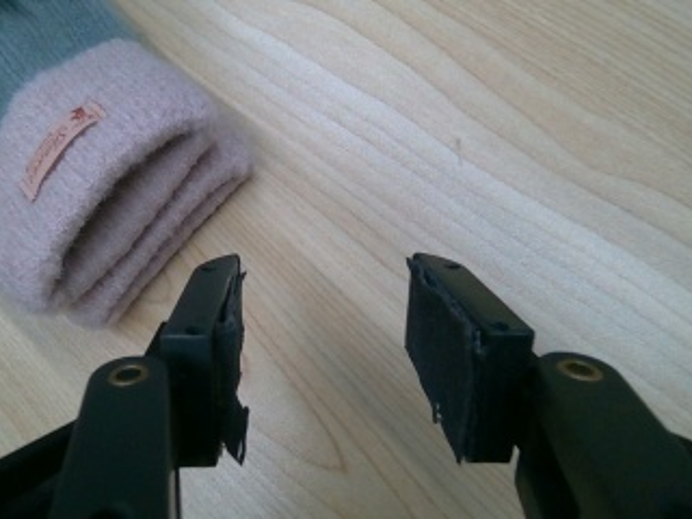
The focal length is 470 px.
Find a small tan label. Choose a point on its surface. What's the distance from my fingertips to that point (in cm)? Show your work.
Where the fingertips would meet: pixel (324, 286), depth ≈ 11.2 cm
Small tan label: pixel (85, 113), depth ≈ 13.2 cm
Ahead = object depth − fingertip depth = 13.2 − 11.2 = 2.0 cm
Right of the fingertips ≈ -6.5 cm
Down from the fingertips ≈ -4.8 cm
Straight-line distance = √(ahead² + right² + down²) = √(2.0² + (-6.5)² + (-4.8)²) = 8.3 cm
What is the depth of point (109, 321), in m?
0.151
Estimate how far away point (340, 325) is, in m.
0.148
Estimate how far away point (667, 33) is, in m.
0.159
